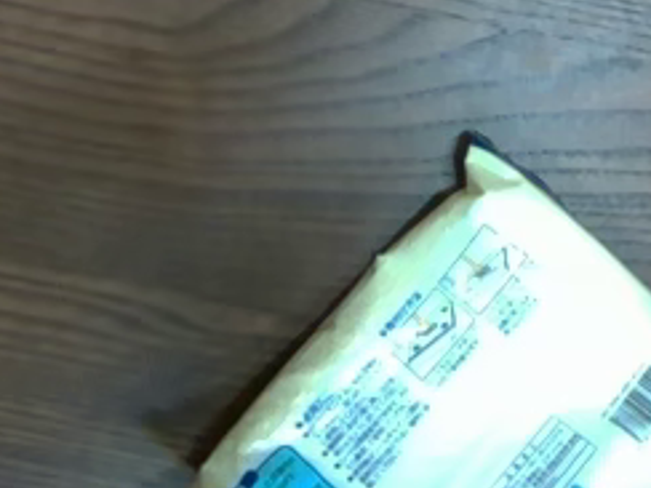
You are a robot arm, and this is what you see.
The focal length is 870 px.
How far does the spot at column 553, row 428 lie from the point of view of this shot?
about 0.309 m
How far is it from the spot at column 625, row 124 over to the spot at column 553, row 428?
about 0.119 m
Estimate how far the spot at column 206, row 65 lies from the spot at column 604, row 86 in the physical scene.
about 0.152 m
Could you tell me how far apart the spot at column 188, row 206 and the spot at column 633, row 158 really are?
about 0.174 m
